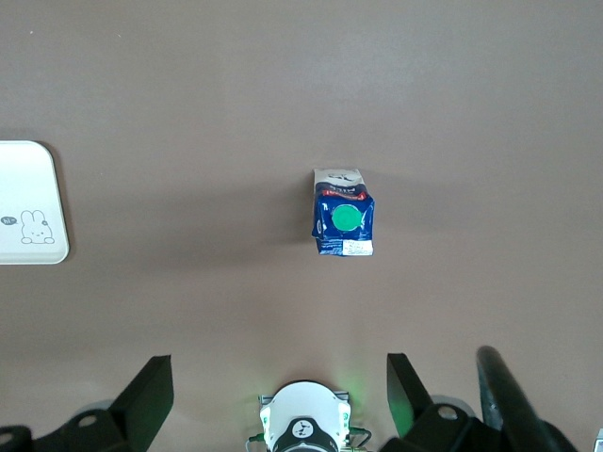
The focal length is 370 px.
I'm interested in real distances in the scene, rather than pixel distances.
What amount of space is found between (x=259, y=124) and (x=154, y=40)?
20.7cm

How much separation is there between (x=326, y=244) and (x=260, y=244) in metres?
0.241

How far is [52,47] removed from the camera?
0.571 metres

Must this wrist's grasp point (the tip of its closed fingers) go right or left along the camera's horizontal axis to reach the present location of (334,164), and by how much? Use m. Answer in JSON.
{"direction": "right", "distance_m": 0.062}

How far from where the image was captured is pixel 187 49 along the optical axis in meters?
0.572

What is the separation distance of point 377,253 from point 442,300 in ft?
0.532

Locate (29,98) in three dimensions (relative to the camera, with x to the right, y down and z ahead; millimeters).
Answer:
(-450, -212, 592)

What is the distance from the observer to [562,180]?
2.063 ft

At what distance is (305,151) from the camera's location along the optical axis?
2.024 ft

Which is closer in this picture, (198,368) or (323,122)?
(323,122)

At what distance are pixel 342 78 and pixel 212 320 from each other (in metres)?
0.501

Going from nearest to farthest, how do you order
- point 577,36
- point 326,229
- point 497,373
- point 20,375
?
point 497,373
point 326,229
point 577,36
point 20,375

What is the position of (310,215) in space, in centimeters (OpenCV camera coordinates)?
(1.2, -2.2, 64.8)

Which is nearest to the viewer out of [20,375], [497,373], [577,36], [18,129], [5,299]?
[497,373]

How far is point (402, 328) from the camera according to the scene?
0.713m

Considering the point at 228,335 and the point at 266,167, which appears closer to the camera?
the point at 266,167

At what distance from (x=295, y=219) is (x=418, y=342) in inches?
13.80

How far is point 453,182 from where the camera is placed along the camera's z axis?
63.1 centimetres

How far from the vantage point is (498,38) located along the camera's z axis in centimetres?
56.6

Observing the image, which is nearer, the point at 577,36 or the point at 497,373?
the point at 497,373

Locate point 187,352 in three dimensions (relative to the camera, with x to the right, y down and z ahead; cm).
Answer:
(-23.5, 25.2, 73.0)

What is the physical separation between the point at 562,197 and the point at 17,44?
0.941 m

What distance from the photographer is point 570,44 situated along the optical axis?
567 mm

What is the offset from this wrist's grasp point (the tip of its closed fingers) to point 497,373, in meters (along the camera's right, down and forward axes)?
(0.100, 0.007, 0.002)

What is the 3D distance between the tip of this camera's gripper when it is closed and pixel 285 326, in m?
0.566

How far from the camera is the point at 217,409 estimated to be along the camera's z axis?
2.531ft

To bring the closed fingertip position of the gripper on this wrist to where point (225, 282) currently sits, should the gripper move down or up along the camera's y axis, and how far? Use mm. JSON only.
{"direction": "down", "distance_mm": 45}
